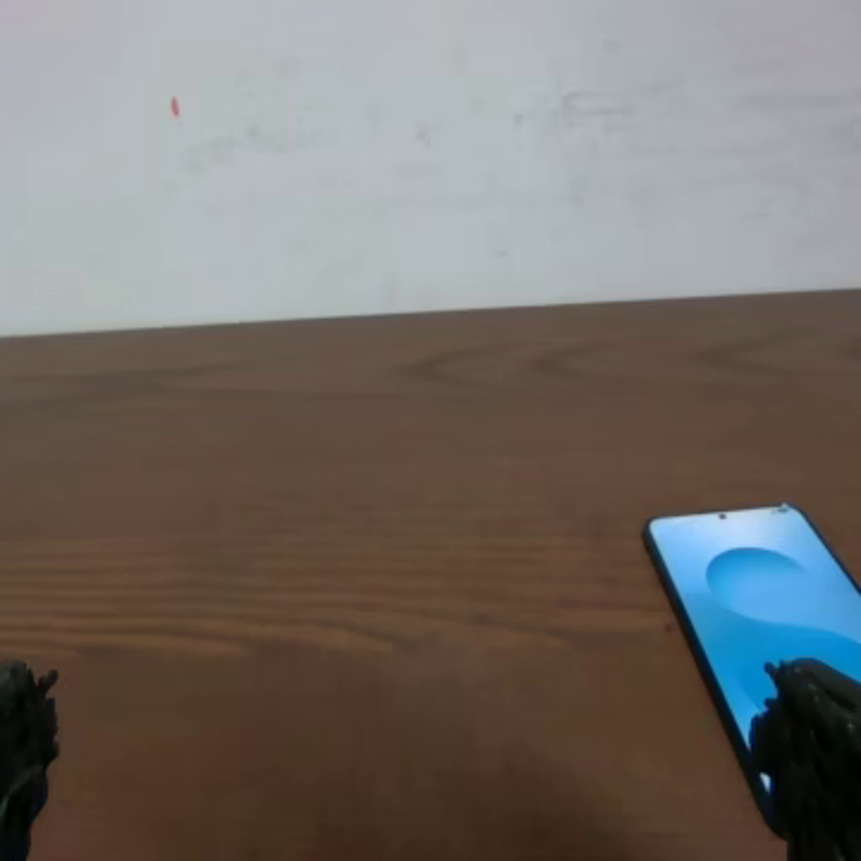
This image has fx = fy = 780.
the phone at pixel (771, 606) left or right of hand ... Right.
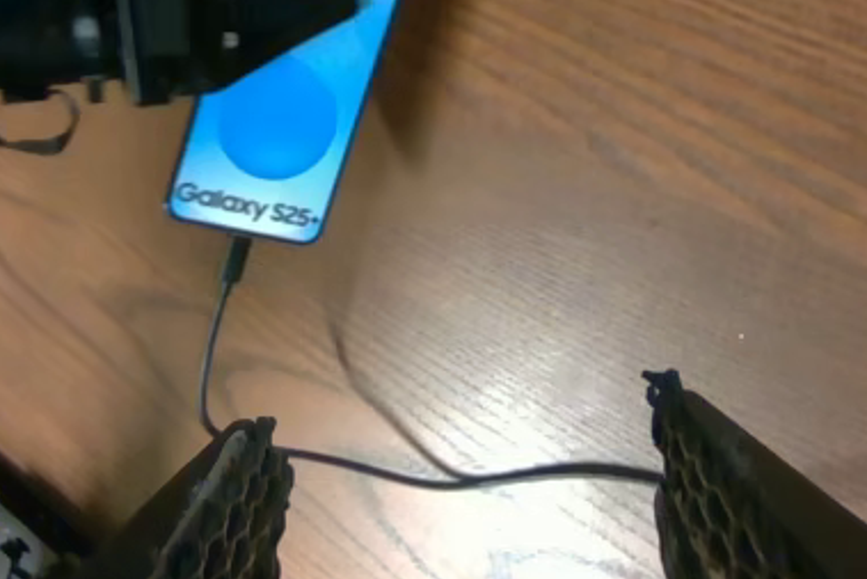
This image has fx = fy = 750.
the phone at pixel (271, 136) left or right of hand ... Left.
